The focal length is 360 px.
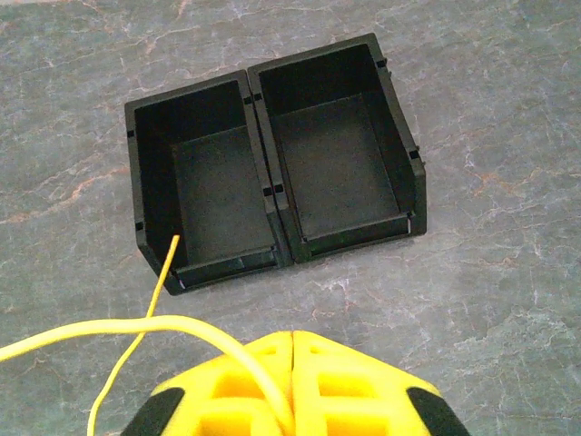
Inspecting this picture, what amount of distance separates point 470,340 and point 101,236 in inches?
15.21

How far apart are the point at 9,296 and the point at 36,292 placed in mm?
32

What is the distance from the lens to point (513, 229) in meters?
0.334

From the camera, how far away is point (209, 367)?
7.2 cm

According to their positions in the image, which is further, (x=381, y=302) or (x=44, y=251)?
(x=44, y=251)

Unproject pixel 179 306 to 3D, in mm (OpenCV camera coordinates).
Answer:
(-116, 92, 356)

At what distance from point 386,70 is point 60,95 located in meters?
0.400

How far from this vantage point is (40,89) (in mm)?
450

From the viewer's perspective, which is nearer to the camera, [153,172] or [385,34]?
[153,172]

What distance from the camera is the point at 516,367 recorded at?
0.999 feet

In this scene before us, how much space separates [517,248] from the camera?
1.080 ft

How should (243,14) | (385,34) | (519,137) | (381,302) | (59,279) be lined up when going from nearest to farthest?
(381,302)
(519,137)
(59,279)
(385,34)
(243,14)

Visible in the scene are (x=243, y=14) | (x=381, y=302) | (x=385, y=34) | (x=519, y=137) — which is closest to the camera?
(x=381, y=302)

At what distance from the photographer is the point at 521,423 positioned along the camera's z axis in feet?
0.963

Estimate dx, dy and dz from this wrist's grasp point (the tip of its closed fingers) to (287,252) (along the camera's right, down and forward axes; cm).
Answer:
(-0.6, -0.3, 21.7)

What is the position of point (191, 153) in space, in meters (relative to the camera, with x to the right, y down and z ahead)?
(-0.115, -0.068, 0.395)

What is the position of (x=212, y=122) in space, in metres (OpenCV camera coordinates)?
(-0.087, -0.099, 0.377)

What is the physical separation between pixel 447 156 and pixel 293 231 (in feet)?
0.601

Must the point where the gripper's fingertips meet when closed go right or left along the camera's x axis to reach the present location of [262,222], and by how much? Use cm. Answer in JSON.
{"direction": "left", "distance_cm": 3.2}

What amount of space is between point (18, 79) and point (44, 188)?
16.7 centimetres

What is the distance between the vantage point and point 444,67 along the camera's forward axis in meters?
0.387

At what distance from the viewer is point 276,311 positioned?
0.343 meters

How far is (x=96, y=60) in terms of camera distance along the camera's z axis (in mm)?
451

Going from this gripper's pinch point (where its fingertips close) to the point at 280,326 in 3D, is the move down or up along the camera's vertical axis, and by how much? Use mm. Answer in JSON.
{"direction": "down", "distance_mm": 71}

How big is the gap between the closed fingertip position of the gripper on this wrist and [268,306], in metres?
0.258

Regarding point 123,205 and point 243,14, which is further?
point 243,14

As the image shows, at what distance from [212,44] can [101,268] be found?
0.963 feet
